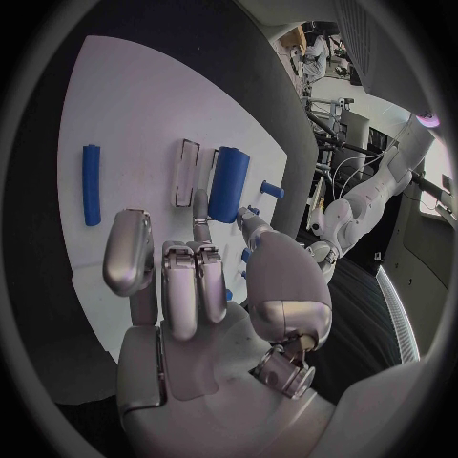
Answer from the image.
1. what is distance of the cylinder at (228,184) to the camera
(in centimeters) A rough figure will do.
Roughly 12 centimeters.
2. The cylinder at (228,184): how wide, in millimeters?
My estimate is 29 millimeters.
